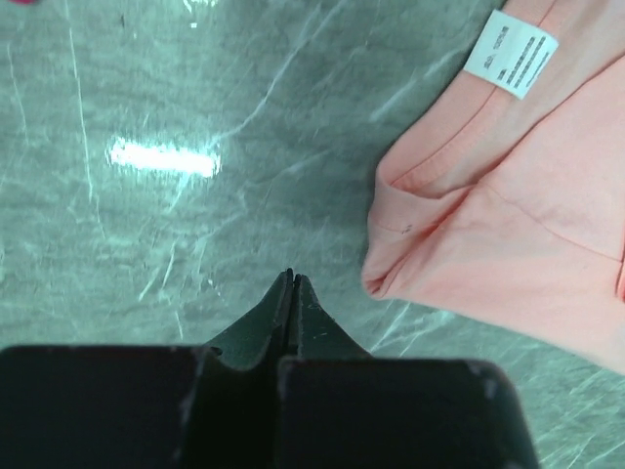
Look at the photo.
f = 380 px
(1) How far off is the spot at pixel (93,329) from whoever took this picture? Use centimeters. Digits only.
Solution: 20.9
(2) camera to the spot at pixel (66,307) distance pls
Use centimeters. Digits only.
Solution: 20.0
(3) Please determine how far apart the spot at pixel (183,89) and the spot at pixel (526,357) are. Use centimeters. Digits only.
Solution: 27.2
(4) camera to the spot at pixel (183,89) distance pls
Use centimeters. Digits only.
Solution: 15.6
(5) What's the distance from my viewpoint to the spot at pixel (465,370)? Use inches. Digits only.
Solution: 1.3
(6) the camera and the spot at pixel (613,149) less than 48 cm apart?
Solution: yes
